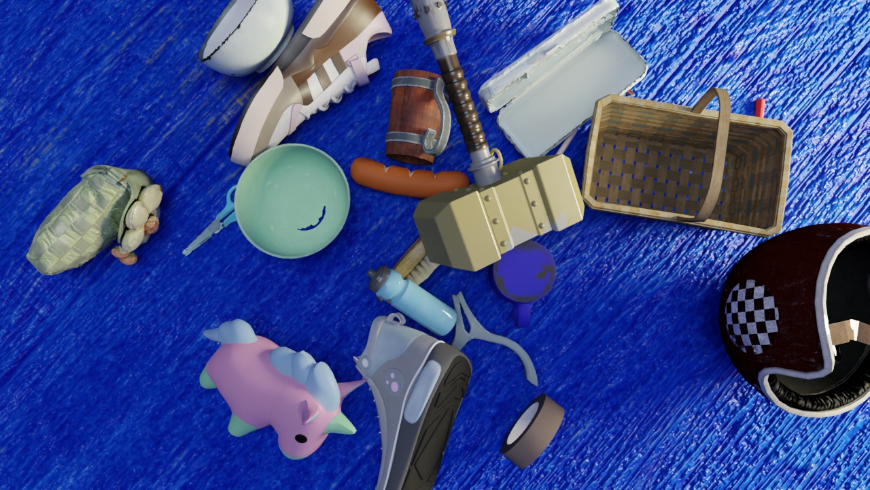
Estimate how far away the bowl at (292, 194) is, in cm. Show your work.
Endpoints: (233, 201), (350, 201)
Actual size ≈ 15.7 cm
Size in the image = 350 - 233 = 117 px
Focal length ≈ 620 px
Depth = focal length × actual size / size in the image = 620 × 15.7 / 117 = 83.2 cm
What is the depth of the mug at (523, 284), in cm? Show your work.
Endpoints: (494, 263), (529, 324)
Actual size ≈ 9.2 cm
Size in the image = √((529 - 494)² + (324 - 263)²) = 70 px
Depth = focal length × actual size / size in the image = 620 × 9.2 / 70 = 81.5 cm
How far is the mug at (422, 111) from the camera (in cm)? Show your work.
Endpoints: (418, 69), (418, 164)
Actual size ≈ 12.6 cm
Size in the image = 164 - 69 = 95 px
Depth = focal length × actual size / size in the image = 620 × 12.6 / 95 = 82.2 cm
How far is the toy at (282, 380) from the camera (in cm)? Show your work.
Endpoints: (208, 360), (355, 433)
Actual size ≈ 20.5 cm
Size in the image = √((355 - 208)² + (433 - 360)²) = 164 px
Depth = focal length × actual size / size in the image = 620 × 20.5 / 164 = 77.5 cm
